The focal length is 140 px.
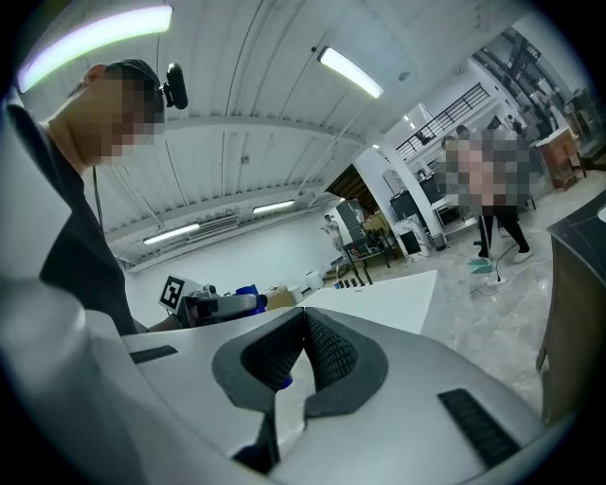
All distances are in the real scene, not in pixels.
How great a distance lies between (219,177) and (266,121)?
4.125 ft

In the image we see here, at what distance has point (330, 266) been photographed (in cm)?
520.8

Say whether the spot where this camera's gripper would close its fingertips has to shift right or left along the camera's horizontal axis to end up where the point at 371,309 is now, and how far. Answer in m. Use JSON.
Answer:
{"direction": "right", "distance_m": 0.484}

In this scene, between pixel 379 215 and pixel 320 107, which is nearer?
pixel 320 107

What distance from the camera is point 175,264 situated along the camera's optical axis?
306.1 centimetres

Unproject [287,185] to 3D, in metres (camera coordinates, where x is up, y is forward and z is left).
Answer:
(1.409, 3.545, 0.427)

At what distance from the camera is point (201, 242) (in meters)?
3.217

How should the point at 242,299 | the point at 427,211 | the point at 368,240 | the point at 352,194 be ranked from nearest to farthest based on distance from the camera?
the point at 242,299, the point at 427,211, the point at 368,240, the point at 352,194

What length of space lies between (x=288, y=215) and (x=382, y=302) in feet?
13.831

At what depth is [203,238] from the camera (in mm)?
3285

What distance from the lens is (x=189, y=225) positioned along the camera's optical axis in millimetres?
2403

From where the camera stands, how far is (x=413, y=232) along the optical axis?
2.238 metres

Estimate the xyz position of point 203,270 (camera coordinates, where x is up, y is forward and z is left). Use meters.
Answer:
(-0.834, 3.372, 2.732)

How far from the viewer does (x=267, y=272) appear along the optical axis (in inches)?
163.87

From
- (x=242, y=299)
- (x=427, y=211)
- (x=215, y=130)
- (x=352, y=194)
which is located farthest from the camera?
(x=352, y=194)

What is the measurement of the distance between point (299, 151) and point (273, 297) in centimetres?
332.5

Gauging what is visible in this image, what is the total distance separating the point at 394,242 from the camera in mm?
3296

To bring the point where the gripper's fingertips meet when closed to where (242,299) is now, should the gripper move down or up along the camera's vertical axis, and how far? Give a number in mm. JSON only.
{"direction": "down", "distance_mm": 33}

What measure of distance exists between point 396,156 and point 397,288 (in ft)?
9.076

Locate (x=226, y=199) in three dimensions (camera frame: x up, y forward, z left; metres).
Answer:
(0.835, 2.697, 1.596)

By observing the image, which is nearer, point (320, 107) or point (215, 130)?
point (215, 130)

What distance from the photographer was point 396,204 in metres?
2.953

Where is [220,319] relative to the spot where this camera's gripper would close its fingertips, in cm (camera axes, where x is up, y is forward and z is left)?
(-6.5, 7.0, 11.6)

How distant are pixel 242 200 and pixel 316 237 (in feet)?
10.265

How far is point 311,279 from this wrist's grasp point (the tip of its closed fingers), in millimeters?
4412

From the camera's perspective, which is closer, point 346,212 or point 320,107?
point 320,107

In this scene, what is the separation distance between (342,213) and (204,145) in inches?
149.15
